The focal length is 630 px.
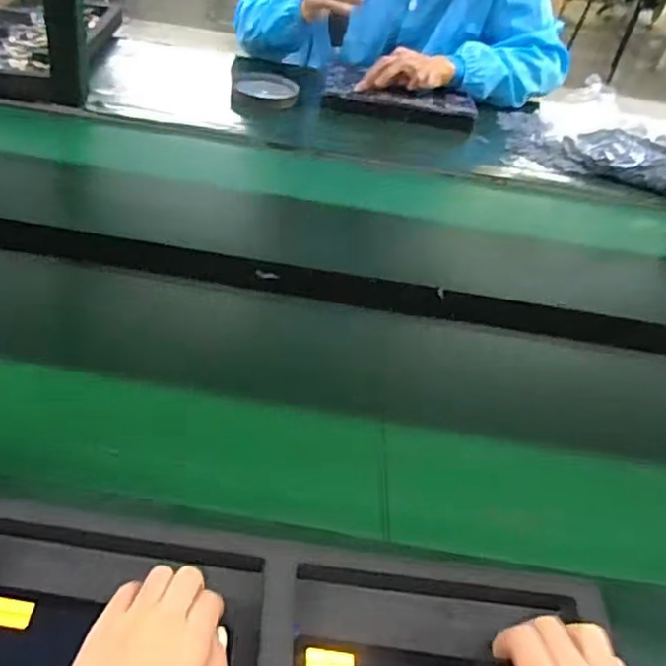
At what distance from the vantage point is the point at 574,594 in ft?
1.451

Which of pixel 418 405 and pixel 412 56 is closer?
pixel 418 405

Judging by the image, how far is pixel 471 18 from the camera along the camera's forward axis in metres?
1.201

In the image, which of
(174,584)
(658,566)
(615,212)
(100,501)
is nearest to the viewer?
(174,584)

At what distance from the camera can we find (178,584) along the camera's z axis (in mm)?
355

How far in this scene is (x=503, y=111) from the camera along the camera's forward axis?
3.927ft

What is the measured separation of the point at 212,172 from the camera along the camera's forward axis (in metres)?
1.006

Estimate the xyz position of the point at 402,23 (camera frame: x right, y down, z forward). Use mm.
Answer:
(108, -540, 1185)

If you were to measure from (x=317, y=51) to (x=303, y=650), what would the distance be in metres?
1.078

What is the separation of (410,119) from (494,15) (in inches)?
8.86

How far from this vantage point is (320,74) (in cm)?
112.2

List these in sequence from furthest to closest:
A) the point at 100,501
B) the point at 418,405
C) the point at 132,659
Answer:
the point at 418,405
the point at 100,501
the point at 132,659

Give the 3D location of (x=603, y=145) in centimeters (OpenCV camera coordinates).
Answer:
(38.4, -27.2, 103.2)

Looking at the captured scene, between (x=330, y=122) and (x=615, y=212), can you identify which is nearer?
(x=615, y=212)

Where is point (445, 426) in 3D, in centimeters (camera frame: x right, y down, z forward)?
(10.6, 9.6, 65.5)

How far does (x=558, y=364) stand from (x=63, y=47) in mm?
729

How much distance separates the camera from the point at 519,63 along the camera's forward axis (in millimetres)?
1171

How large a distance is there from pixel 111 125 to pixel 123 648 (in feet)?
2.660

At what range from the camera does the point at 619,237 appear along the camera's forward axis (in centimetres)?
94.1

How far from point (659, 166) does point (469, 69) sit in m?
0.340

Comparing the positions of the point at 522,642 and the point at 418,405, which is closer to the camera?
the point at 522,642

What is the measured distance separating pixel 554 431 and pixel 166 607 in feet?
1.432

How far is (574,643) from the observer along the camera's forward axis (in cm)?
38.5
